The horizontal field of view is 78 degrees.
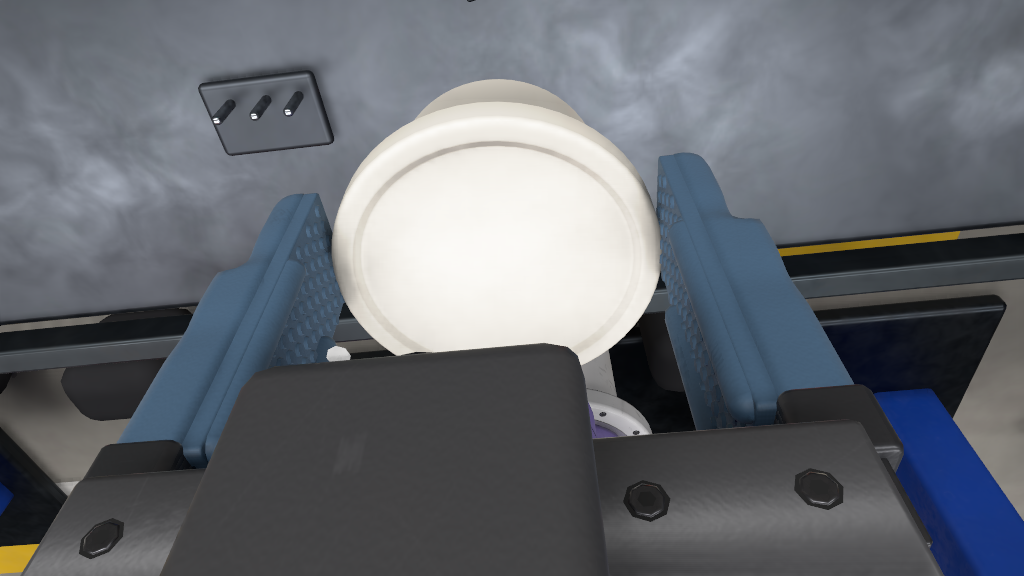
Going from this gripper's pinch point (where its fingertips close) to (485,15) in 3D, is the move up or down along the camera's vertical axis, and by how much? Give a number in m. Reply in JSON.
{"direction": "up", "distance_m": 0.178}

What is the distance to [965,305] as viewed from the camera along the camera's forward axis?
1690mm

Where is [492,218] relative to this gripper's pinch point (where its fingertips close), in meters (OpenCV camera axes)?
(0.000, 0.000, -0.010)

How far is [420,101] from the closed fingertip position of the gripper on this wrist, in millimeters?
365

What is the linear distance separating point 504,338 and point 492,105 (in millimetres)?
64

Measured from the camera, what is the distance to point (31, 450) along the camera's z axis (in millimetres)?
2124

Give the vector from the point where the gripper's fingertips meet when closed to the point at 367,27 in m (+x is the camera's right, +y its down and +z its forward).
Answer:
(-0.100, -0.172, 0.300)

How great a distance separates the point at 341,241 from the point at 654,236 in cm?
7.3

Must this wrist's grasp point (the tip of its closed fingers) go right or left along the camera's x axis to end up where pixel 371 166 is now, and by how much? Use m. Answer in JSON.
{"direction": "left", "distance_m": 0.026}

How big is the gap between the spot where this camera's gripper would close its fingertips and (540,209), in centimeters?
1.6

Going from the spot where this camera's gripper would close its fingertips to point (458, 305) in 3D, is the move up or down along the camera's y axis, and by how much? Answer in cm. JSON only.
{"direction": "down", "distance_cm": 2.1}

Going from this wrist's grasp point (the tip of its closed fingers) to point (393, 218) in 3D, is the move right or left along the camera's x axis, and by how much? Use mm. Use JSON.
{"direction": "left", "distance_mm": 23}

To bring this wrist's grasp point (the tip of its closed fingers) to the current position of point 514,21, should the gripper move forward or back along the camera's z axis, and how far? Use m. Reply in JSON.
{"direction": "forward", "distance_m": 0.298}

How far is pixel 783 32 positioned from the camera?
0.46 m

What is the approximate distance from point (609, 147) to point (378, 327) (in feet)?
0.24

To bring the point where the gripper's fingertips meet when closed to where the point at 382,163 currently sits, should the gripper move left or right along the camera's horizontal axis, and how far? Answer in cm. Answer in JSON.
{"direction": "left", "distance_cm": 2.3}

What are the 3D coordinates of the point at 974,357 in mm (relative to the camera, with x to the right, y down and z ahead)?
(1307, 196, 1792)

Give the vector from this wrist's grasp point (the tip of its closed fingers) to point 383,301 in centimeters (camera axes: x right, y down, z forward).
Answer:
(-2.8, 2.0, 0.5)

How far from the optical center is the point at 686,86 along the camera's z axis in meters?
0.49

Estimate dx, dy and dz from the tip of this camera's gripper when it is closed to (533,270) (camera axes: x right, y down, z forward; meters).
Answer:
(0.010, 0.012, -0.001)
